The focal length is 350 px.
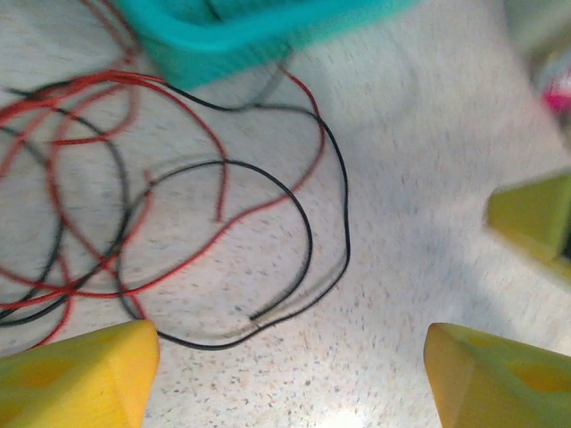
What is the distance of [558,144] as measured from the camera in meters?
0.439

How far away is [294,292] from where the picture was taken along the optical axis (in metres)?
0.263

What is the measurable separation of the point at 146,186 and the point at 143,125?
0.047m

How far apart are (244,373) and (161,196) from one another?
0.442 ft

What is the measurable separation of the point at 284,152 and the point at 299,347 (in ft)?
0.504

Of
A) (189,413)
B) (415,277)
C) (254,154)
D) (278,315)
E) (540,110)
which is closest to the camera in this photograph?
(189,413)

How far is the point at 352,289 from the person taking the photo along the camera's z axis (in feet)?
0.923

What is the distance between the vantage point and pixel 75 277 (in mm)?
213

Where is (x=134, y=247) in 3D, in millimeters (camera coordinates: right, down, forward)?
(-100, 23, 230)

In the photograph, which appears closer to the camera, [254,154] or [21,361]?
[21,361]

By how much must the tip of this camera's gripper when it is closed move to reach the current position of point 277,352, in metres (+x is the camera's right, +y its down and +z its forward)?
(-0.007, 0.065, 0.154)

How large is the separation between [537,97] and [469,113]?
0.139 metres

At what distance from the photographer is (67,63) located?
242 millimetres

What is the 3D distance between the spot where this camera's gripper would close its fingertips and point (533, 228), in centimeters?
11.3

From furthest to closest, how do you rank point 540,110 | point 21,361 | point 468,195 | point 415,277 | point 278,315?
point 540,110 > point 468,195 > point 415,277 > point 278,315 > point 21,361

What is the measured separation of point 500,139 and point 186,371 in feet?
1.331

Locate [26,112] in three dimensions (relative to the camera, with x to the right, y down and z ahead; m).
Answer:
(-0.168, -0.065, 0.223)

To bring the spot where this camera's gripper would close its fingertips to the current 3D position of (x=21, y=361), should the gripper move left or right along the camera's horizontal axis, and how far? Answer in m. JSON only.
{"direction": "left", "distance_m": 0.054}

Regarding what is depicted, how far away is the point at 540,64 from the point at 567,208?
45.4 centimetres

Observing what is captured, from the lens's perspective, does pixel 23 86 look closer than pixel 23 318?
No

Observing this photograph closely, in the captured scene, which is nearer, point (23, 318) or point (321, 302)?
point (23, 318)

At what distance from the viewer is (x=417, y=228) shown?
32.1cm

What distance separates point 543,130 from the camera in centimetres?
43.5

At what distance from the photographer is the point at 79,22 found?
0.829ft

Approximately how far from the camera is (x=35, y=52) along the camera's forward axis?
23.7 cm

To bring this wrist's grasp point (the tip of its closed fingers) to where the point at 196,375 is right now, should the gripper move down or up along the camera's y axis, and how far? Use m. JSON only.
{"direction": "down", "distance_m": 0.071}

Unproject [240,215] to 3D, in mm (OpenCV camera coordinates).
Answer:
(-34, 1, 262)
